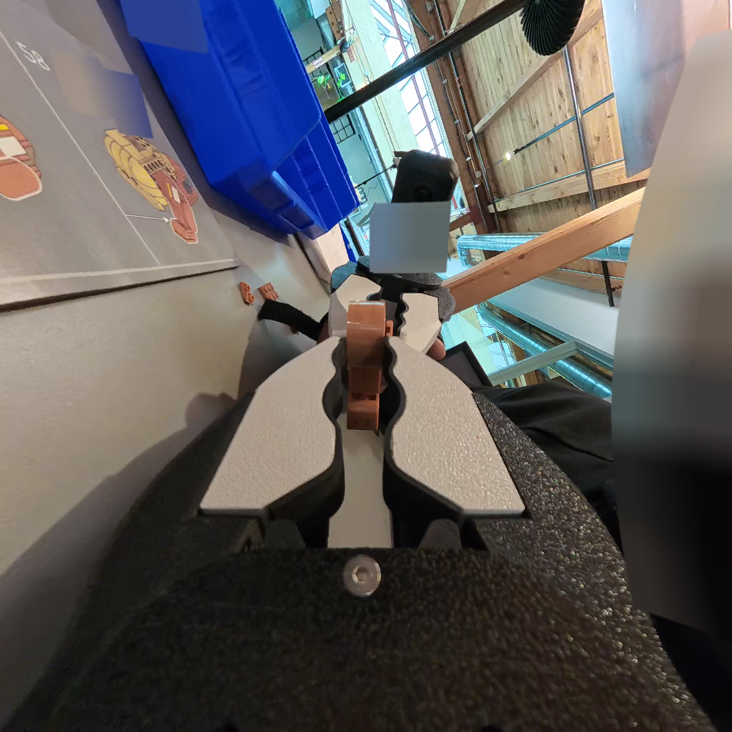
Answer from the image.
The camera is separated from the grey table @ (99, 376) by 10.3 centimetres.
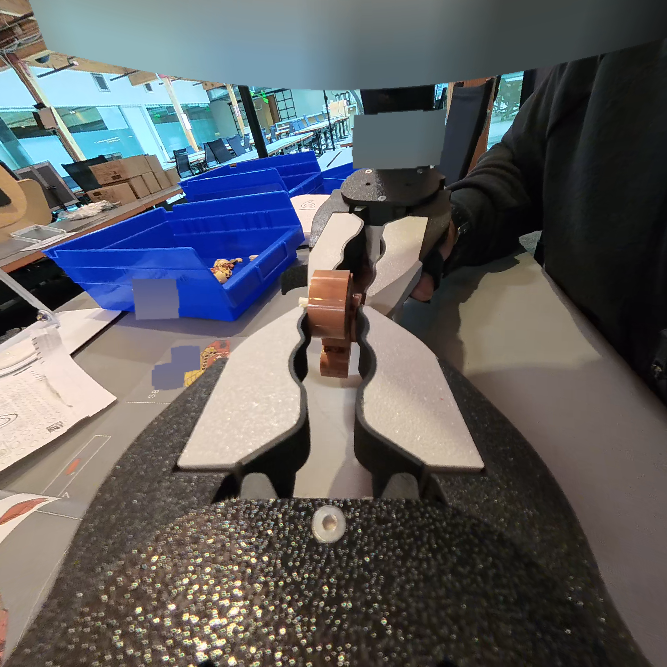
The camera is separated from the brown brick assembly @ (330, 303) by 11.9 centimetres.
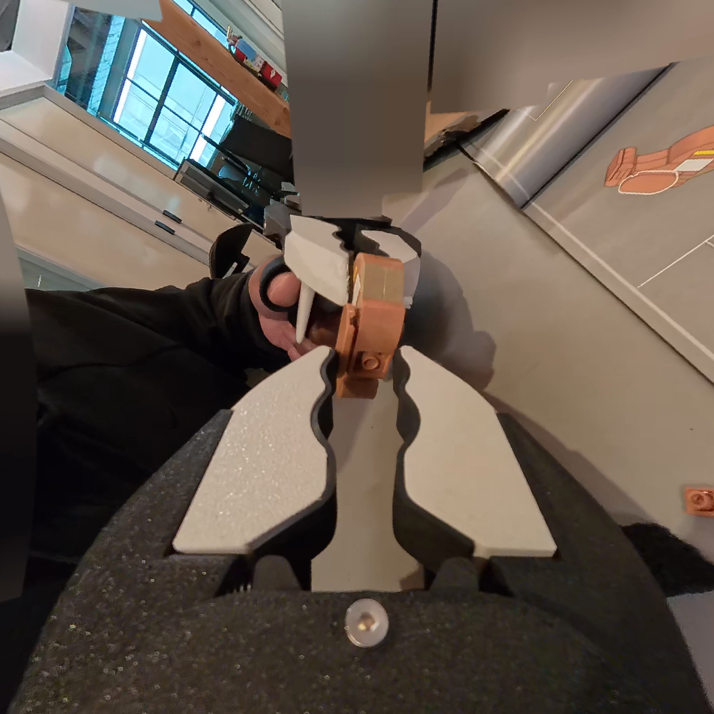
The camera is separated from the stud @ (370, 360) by 14.2 centimetres.
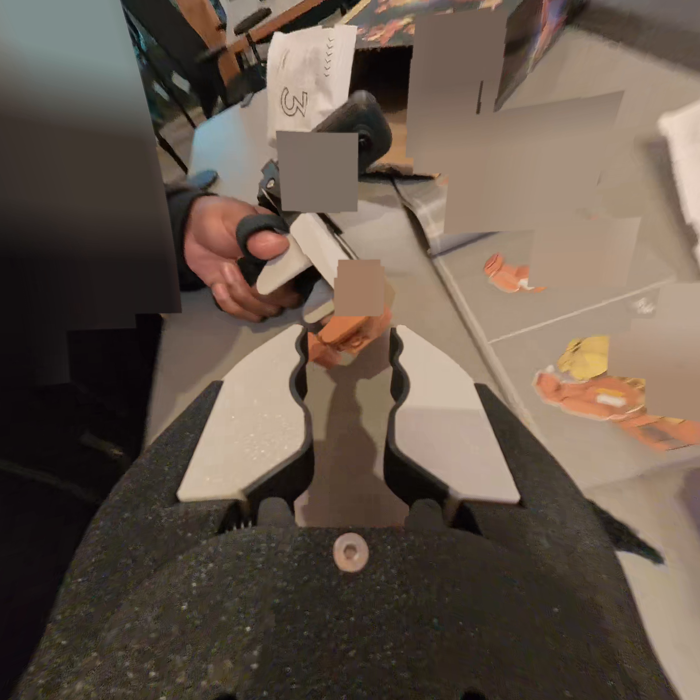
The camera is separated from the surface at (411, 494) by 7.2 centimetres.
